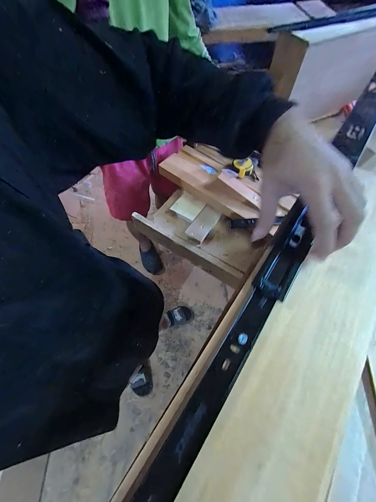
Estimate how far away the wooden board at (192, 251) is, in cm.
58.2
